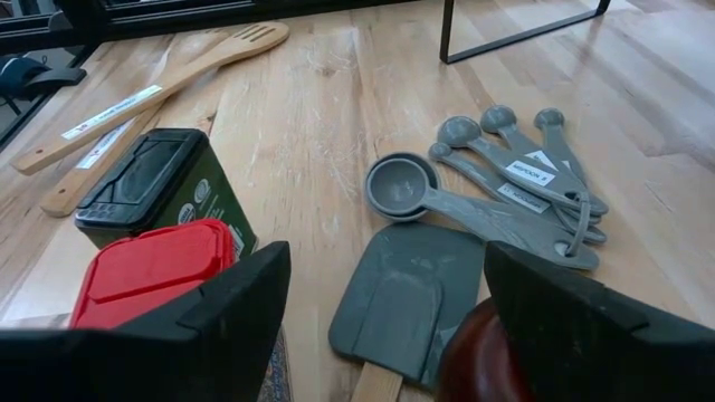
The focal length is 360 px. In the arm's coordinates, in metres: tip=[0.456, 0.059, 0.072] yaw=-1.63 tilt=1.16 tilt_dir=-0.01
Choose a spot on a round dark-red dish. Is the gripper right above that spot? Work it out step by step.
Round dark-red dish: at (492, 357)
Where the gripper would land: (399, 358)
Error right in the image ≈ 0.026 m
Error up in the image ≈ -0.026 m
Image right, in the arm's axes = (cos(yaw), sin(yaw)) = (cos(-1.63), sin(-1.63)) = (-0.059, -0.998)
Image up, in the arm's axes = (-sin(yaw), cos(yaw)) = (0.998, -0.059)
Move = error right * image right + error up * image up = 0.026 * (-0.059, -0.998) + (-0.026) * (0.998, -0.059) = (-0.027, -0.024) m
Goal = tip + move = (0.456, 0.059) + (-0.027, -0.024) = (0.429, 0.035) m
Distance to move = sqrt((-0.027)^2 + (-0.024)^2) = 0.036 m
Lined up (within 0.02 m)? 0.036 >= 0.02, so no
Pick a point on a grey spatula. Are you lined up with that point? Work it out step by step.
Grey spatula: at (408, 296)
Where the gripper would land: (399, 358)
Error right in the image ≈ 0.007 m
Error up in the image ≈ 0.029 m
Image right, in the arm's axes = (cos(yaw), sin(yaw)) = (cos(-1.63), sin(-1.63)) = (-0.059, -0.998)
Image up, in the arm's axes = (-sin(yaw), cos(yaw)) = (0.998, -0.059)
Move = error right * image right + error up * image up = 0.007 * (-0.059, -0.998) + 0.029 * (0.998, -0.059) = (0.029, -0.009) m
Goal = tip + move = (0.456, 0.059) + (0.029, -0.009) = (0.485, 0.050) m
Distance to move = sqrt(0.029^2 + (-0.009)^2) = 0.030 m
Lined up (within 0.02 m)? 0.030 >= 0.02, so no
